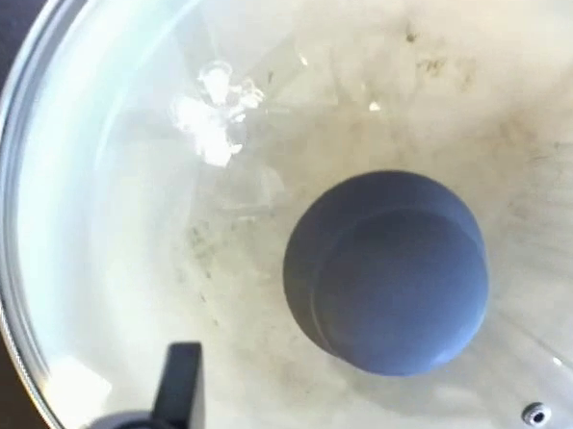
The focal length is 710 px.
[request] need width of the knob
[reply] 61 mm
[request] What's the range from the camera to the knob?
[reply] 202 mm
